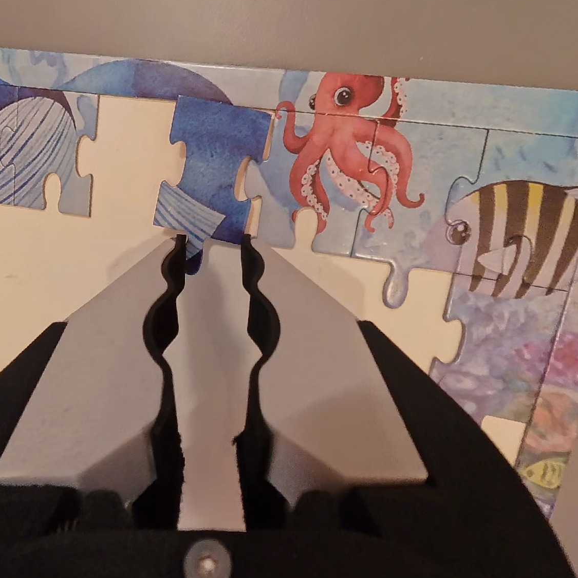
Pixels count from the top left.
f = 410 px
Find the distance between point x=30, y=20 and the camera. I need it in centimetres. 14.2 cm
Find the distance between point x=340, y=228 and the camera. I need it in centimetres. 15.4 cm
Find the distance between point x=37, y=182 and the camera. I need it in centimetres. 15.2 cm
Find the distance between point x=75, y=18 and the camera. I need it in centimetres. 14.2 cm
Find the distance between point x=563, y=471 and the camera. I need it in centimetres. 16.6 cm
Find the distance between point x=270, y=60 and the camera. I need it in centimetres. 14.4 cm
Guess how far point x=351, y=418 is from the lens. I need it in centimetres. 7.6 cm
